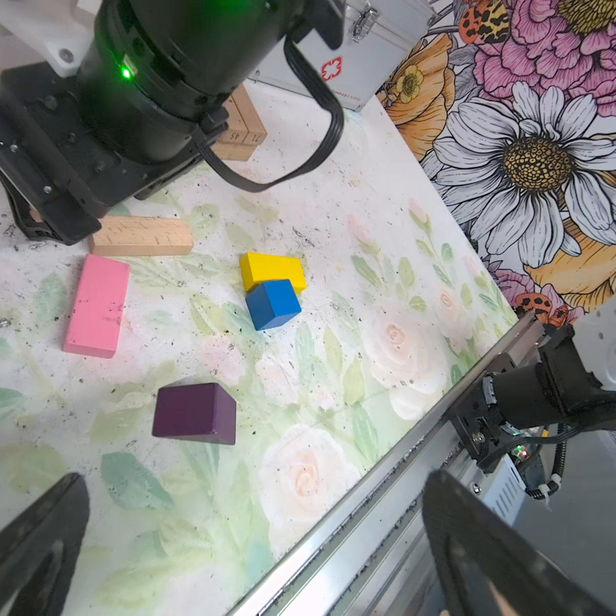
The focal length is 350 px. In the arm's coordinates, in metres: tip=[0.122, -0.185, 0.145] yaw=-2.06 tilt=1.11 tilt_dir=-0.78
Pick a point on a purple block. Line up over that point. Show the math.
Purple block: pixel (195, 414)
Spot straight below the gripper: (131, 515)
Error right in the image ≈ 0.023 m
Error up in the image ≈ 0.050 m
Image right, in the arm's axes = (cos(yaw), sin(yaw)) = (cos(-2.06), sin(-2.06)) = (-0.470, -0.883)
Image up, in the arm's axes = (-sin(yaw), cos(yaw)) = (0.883, -0.470)
Move = error right × image right + error up × image up = 0.023 × (-0.470, -0.883) + 0.050 × (0.883, -0.470) = (0.033, -0.044) m
Target = tip + move = (0.122, -0.185) + (0.033, -0.044) = (0.155, -0.229) m
Distance to move = √(0.033² + (-0.044)²) = 0.055 m
Lined up before the move (within 0.02 m)? 0.055 ≥ 0.02, so no
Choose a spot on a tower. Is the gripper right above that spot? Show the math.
Tower: pixel (241, 127)
Spot straight below the gripper: (131, 515)
Error right in the image ≈ 0.036 m
Error up in the image ≈ 0.298 m
Image right, in the arm's axes = (cos(yaw), sin(yaw)) = (cos(-2.06), sin(-2.06)) = (-0.470, -0.883)
Image up, in the arm's axes = (-sin(yaw), cos(yaw)) = (0.883, -0.470)
Move = error right × image right + error up × image up = 0.036 × (-0.470, -0.883) + 0.298 × (0.883, -0.470) = (0.246, -0.172) m
Target = tip + move = (0.122, -0.185) + (0.246, -0.172) = (0.368, -0.357) m
Distance to move = √(0.246² + (-0.172)²) = 0.300 m
Lined up (within 0.02 m)? 0.300 ≥ 0.02, so no
